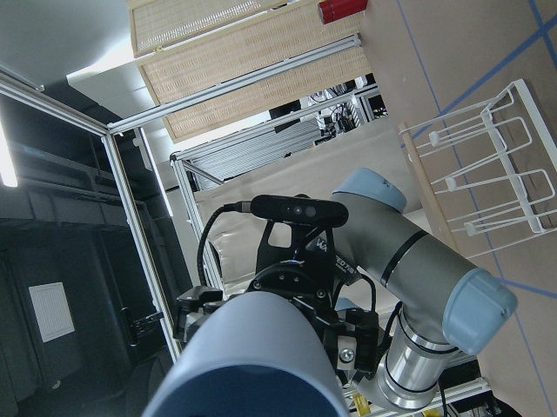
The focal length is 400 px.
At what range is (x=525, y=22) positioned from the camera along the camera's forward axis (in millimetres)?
542

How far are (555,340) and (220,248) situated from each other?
1.45 m

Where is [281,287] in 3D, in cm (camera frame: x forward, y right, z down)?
(33.4, 0.2, 6.7)

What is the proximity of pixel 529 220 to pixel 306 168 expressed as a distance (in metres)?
1.29

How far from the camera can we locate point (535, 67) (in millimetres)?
554

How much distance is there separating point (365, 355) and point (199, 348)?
5.63 inches

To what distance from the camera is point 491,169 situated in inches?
30.67

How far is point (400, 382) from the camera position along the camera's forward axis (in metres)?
0.51

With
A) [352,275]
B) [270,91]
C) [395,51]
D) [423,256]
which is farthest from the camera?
[270,91]

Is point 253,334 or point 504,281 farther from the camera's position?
point 504,281

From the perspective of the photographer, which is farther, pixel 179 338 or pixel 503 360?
pixel 503 360

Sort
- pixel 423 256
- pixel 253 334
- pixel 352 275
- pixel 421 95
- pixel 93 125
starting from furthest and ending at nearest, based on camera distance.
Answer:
pixel 93 125, pixel 421 95, pixel 352 275, pixel 423 256, pixel 253 334

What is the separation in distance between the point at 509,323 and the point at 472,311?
2.316 feet

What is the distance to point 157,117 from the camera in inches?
54.57

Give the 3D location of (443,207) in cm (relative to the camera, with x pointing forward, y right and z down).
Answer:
(110.8, 45.5, 0.0)

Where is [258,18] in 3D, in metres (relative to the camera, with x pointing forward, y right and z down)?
(1.722, -0.085, -0.811)

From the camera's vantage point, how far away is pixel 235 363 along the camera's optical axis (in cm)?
15.6

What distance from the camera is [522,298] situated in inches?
32.70

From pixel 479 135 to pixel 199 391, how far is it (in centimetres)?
76.4

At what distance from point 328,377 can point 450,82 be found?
31.67 inches

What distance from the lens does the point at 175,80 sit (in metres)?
1.81

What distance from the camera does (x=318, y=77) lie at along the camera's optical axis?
179.6 centimetres
